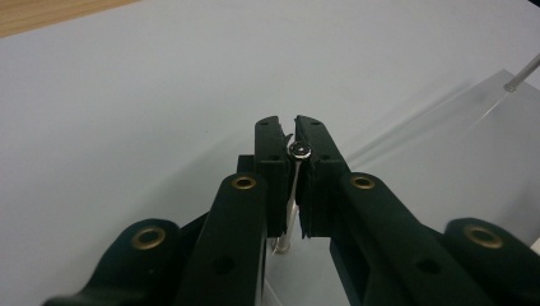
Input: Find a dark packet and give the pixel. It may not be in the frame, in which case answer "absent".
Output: absent
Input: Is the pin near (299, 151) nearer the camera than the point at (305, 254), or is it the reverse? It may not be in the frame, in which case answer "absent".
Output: The pin near (299, 151).
